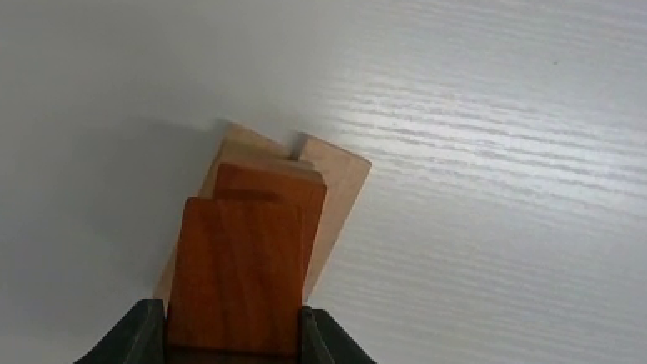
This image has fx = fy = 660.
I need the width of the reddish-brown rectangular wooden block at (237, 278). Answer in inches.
1.1 in
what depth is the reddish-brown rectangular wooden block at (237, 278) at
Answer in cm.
14.4 cm
